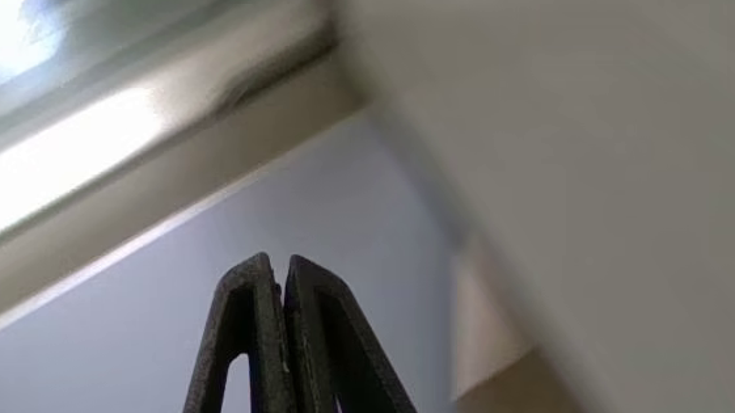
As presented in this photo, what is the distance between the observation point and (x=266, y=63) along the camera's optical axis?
571 millimetres

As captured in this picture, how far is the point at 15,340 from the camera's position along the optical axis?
50.0 cm

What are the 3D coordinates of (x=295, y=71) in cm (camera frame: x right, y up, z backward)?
(-5.0, 9.0, -58.6)

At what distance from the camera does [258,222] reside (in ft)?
1.86

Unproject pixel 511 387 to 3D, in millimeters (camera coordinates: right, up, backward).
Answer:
(205, -264, -1269)

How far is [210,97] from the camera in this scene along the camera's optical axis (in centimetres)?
55.9

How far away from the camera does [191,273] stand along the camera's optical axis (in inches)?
21.99

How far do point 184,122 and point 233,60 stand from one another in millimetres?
51

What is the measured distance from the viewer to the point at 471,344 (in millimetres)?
988

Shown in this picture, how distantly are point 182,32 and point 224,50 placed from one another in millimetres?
30

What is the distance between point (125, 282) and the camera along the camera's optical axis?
0.53m

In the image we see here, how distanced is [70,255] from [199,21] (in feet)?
0.55

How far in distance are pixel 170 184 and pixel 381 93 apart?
0.470 feet

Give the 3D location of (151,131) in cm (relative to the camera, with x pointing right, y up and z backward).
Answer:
(-14.0, 4.9, -54.6)

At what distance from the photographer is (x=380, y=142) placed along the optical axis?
58.9 centimetres

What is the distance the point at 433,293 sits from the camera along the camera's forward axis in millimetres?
755
